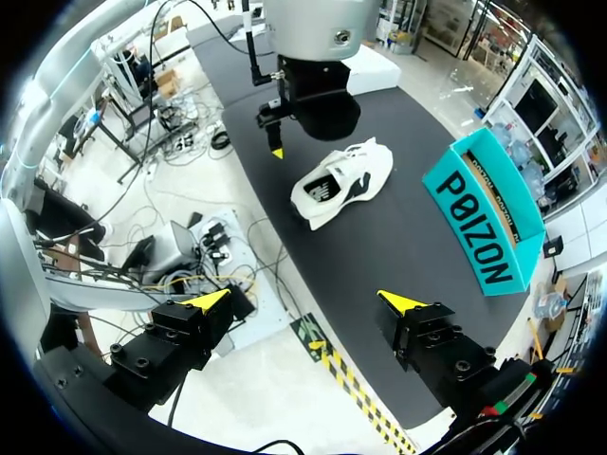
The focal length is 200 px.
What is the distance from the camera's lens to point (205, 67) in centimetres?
74.0

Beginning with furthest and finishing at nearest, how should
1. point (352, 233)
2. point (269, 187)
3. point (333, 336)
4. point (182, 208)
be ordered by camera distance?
point (182, 208), point (333, 336), point (269, 187), point (352, 233)

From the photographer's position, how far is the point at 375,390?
328 millimetres

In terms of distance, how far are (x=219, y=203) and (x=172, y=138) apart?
101.1cm

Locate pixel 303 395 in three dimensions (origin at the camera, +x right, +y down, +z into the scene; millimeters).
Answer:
(-6, 1075, 911)

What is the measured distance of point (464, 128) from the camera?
1.599 meters

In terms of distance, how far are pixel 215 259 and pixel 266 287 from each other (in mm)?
326

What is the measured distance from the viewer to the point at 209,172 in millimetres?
1399

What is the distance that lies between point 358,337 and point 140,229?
5.745 feet

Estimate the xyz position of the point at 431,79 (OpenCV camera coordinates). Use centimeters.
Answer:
(184.9, -212.1, 193.0)

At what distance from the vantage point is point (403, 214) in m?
0.455

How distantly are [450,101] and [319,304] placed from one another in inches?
116.02

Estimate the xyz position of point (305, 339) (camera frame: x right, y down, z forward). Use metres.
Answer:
(0.005, 0.682, 1.039)

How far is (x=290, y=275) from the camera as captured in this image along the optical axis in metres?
1.159

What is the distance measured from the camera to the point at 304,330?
1.058 m

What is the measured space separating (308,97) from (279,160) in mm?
330

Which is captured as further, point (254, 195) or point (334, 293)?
point (254, 195)

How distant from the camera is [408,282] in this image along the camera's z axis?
404 mm

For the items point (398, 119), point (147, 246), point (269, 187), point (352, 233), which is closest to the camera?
point (352, 233)

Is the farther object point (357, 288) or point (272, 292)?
point (272, 292)

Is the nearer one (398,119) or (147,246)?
(398,119)

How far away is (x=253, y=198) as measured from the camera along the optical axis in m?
1.316

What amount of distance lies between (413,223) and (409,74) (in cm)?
279.2
